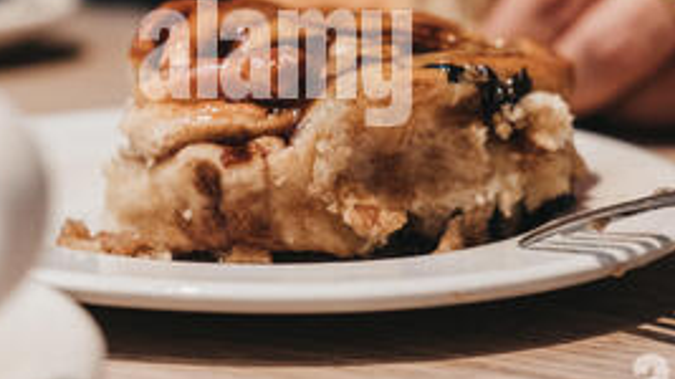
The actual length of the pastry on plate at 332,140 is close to 9.8 centimetres.
